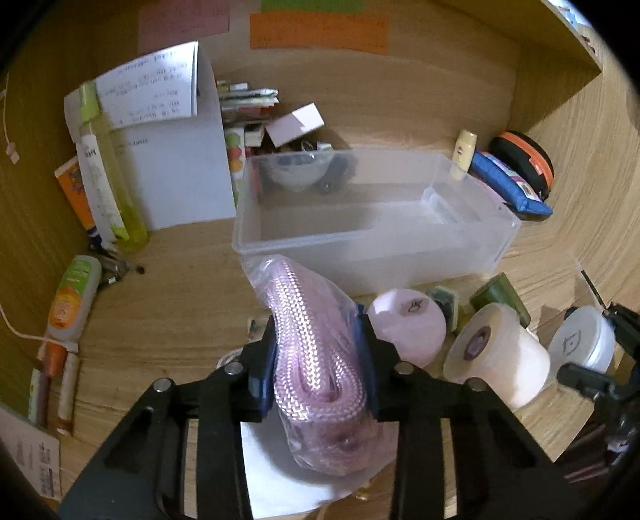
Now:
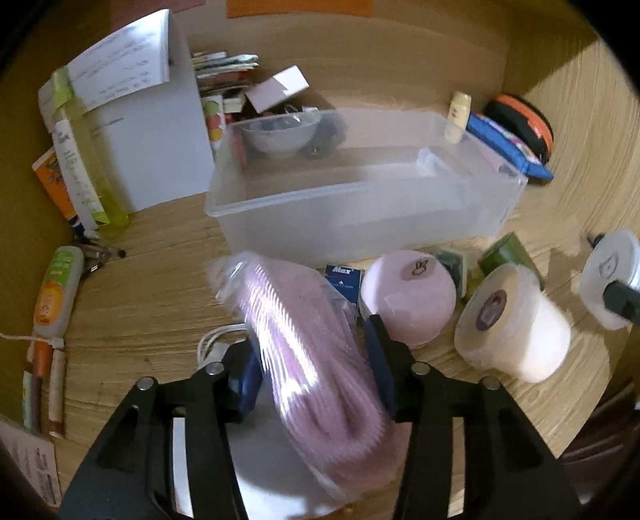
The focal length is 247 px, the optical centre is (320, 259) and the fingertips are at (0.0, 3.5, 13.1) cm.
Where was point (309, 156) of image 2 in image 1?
[322, 191]
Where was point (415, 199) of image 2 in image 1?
[417, 238]
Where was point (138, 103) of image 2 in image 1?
[164, 129]
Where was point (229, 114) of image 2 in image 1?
[249, 147]
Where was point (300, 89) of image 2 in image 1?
[316, 127]
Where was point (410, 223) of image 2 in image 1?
[410, 263]
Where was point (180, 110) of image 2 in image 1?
[204, 141]
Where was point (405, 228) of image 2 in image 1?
[406, 267]
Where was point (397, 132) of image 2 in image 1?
[404, 172]
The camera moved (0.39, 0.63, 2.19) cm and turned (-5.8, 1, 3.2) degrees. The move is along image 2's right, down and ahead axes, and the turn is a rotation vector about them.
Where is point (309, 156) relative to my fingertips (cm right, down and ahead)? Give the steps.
Same point in image 1: (322, 191)
Lens distortion: small
Corrected for the turn = (322, 191) rotated by (5.8, -1, -3.2) degrees = (313, 163)
Disparity in y = 163 − 156 = 7 px, too small to triangulate
Depth ≈ 29.0 cm
Right of the camera ≈ -1.3 cm
Down from the camera ≈ -12.8 cm
From the fingertips = (right, down, depth) − fingertips = (-1.3, -12.8, 29.0) − (0.0, 3.5, 13.1) = (-1.3, -16.3, 15.9) cm
Is that point where the fingertips would close? no
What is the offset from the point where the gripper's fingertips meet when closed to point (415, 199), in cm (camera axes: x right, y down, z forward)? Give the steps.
Same point in image 1: (417, 238)
Lens distortion: too large to triangulate
Depth ≈ 15.2 cm
Right of the camera ≈ 6.3 cm
Down from the camera ≈ -4.0 cm
From the fingertips = (right, down, depth) − fingertips = (6.3, -4.0, 15.2) − (0.0, 3.5, 13.1) = (6.3, -7.5, 2.1) cm
Is that point where the fingertips would close? no
